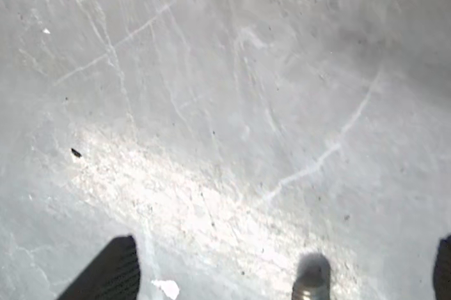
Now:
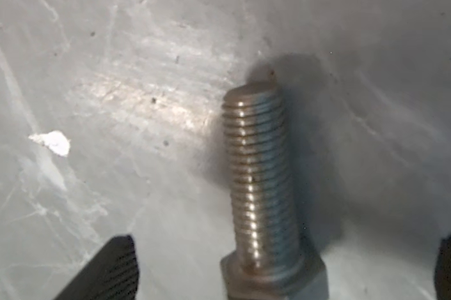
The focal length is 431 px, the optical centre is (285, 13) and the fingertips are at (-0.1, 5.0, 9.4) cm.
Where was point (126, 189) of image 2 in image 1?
out of view
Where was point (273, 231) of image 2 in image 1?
out of view
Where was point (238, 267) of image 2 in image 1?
out of view
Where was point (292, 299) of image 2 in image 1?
out of view
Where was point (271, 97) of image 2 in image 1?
[323, 292]
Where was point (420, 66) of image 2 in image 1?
[403, 282]
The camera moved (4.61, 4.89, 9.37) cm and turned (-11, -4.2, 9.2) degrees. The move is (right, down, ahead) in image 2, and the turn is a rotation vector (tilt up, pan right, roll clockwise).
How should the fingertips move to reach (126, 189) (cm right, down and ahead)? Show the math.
In image 1: out of view, so can't triangulate
Estimated depth ≈ 12.4 cm
Right of the camera ≈ -4.6 cm
Down from the camera ≈ 4.8 cm
Offset = (right, down, depth) − fingertips = (-4.6, 4.8, 12.4) − (-0.1, 5.0, 9.4) = (-4.5, -0.2, 3.0) cm
If I closed now, would that point be between the fingertips? no
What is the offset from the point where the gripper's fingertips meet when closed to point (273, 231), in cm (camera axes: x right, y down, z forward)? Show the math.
In image 1: out of view, so can't triangulate
Estimated depth ≈ 9.8 cm
Right of the camera ≈ -0.3 cm
Down from the camera ≈ 4.7 cm
Offset = (right, down, depth) − fingertips = (-0.3, 4.7, 9.8) − (-0.1, 5.0, 9.4) = (-0.2, -0.3, 0.4) cm
If I closed now, would that point be between the fingertips? maybe
